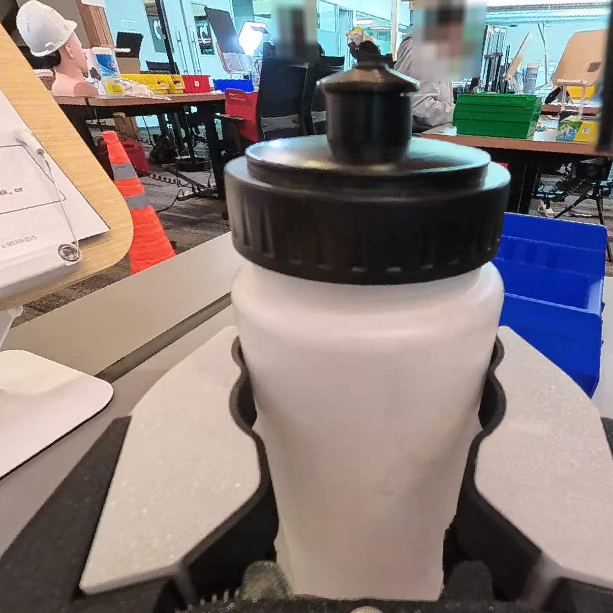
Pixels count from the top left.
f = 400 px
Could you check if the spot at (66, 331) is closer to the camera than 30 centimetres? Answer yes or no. No
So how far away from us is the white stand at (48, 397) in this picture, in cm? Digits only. 36.6
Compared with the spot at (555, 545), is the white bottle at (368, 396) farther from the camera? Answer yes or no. Yes
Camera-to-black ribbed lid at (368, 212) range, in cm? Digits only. 7.1
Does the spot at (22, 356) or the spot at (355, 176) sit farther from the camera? spot at (22, 356)
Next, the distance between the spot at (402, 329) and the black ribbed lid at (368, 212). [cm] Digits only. 2.4
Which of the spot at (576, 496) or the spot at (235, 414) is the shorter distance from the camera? spot at (576, 496)
